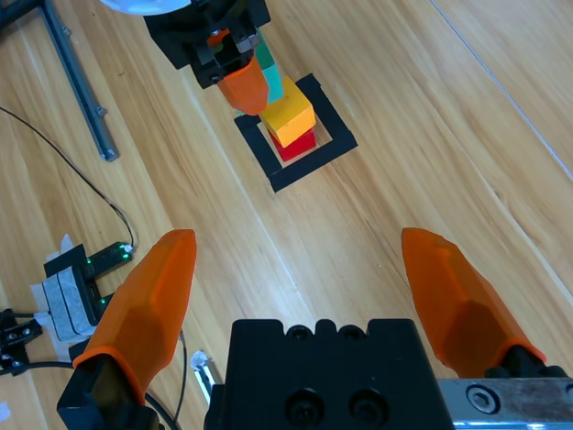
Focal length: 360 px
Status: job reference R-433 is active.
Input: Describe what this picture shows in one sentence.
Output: A wrist camera looks past two open orange gripper fingers at a wooden surface, where another orange-tipped gripper is at some colourful blocks by a black square outline.
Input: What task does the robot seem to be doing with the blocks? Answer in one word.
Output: Stacking
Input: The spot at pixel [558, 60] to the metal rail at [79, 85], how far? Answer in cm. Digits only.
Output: 53.8
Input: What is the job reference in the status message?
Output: The job reference is R-433.
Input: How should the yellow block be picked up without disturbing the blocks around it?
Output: Grip it gently by two opposite sides and lift it straight up.
